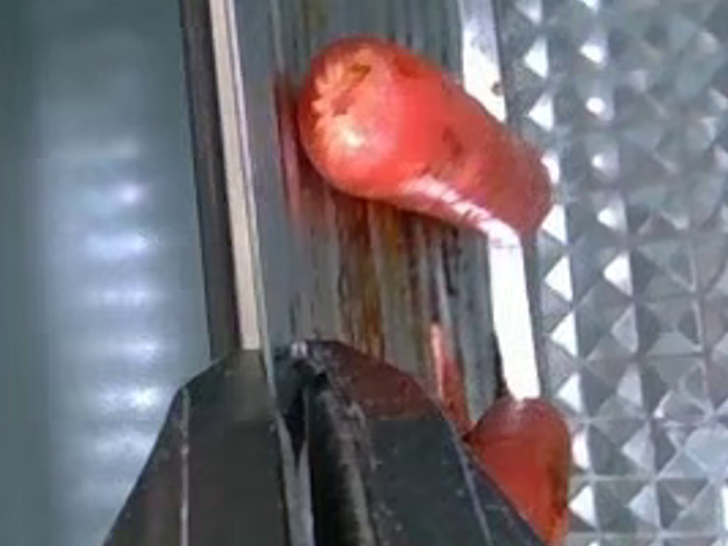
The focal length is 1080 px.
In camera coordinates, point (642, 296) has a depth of 29.6 cm.
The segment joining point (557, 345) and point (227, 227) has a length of 21.4 cm.
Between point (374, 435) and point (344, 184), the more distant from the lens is point (344, 184).
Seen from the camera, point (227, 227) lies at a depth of 10.1 cm.
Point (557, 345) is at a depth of 30.3 cm.
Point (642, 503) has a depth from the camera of 29.5 cm.
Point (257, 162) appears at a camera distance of 10.3 cm.
